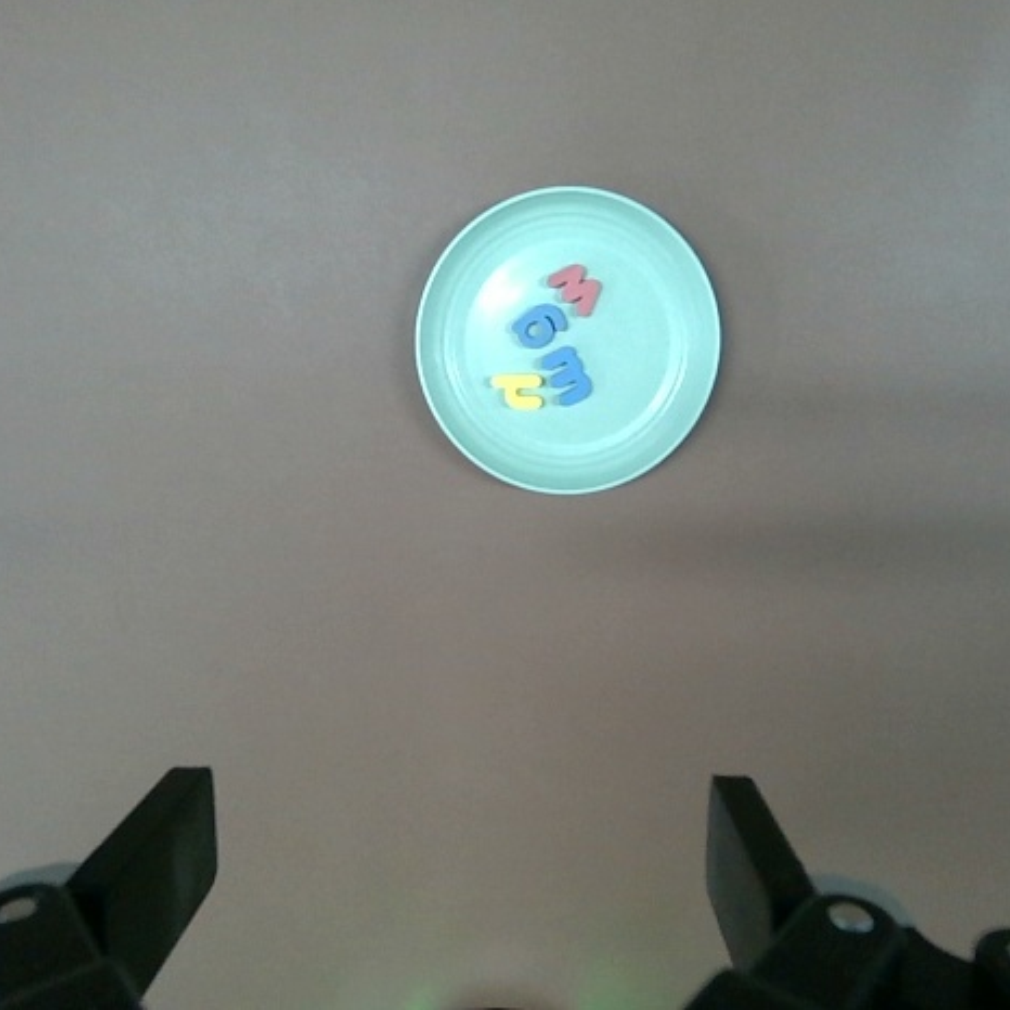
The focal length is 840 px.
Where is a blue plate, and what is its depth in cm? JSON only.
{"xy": [568, 326], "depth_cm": 56.8}
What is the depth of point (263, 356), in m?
0.59
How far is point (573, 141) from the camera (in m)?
0.55
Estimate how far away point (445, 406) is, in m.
0.57
